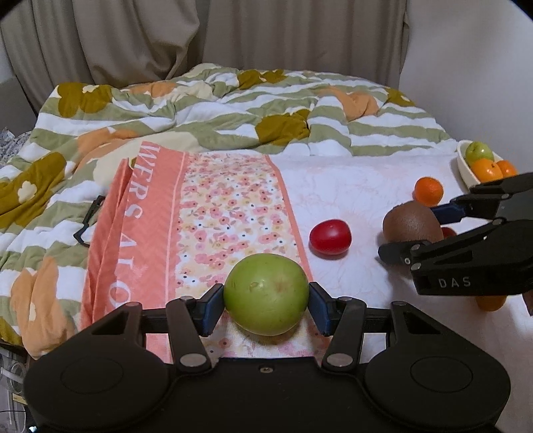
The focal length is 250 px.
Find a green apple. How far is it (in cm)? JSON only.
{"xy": [472, 149], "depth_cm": 27.8}
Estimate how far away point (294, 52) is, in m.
1.07
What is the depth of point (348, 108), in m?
0.74
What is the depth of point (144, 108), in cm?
69.6
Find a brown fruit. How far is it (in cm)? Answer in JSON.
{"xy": [409, 221], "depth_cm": 18.0}
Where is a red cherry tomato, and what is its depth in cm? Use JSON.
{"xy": [330, 236], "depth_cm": 19.6}
